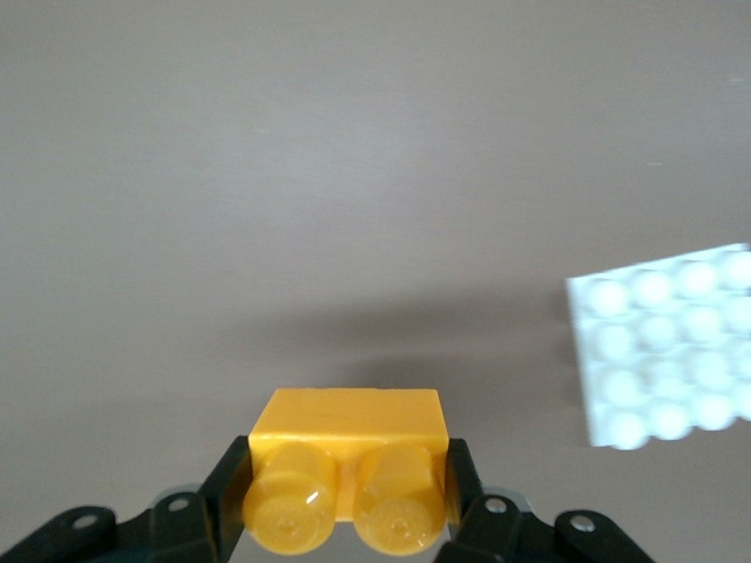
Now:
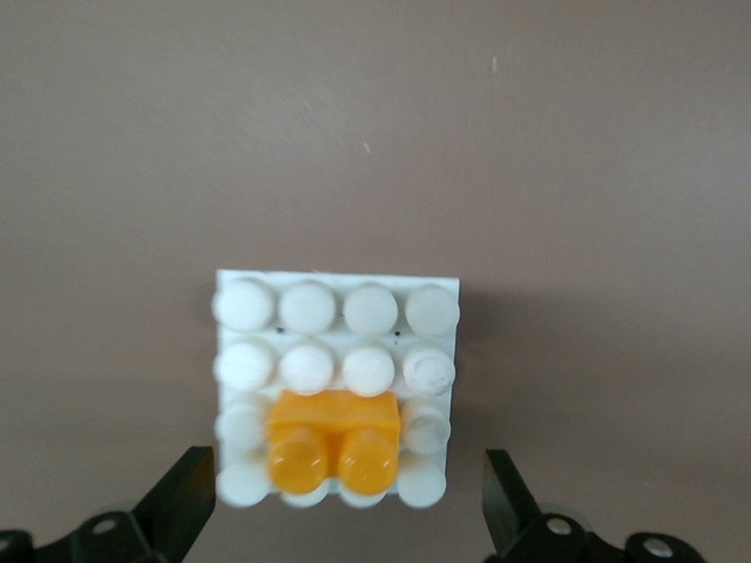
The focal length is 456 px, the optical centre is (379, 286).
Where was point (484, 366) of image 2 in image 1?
out of view
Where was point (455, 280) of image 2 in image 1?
[743, 244]
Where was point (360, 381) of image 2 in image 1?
[699, 333]
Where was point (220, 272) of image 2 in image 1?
[568, 280]
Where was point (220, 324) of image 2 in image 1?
[577, 317]
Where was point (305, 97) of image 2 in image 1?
[609, 140]
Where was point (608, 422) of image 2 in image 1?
out of view
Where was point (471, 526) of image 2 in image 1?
out of view
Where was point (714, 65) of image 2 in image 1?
out of view
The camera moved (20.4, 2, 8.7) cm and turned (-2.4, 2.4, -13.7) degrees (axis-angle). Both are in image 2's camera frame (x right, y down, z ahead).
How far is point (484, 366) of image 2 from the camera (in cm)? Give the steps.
In image 1: out of view, so can't triangulate
Estimated depth ≈ 25.5 cm
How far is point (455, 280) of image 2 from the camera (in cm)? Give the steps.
In image 1: (743, 244)
Lens distortion: small
Corrected for the turn = (743, 244) rotated by (2.4, -2.4, 13.7) degrees = (715, 309)
Parallax in x = 715 − 455 = 260 px
Pixels from centre = 715 − 379 = 336 px
Depth = (focal length × move right − pixels from centre × move ahead) / parallax = (456 × 20.4 − 336 × 8.7) / 260 = (9302.4 − 2923.2) / 260 = 6379.2 / 260 = 24.5 cm
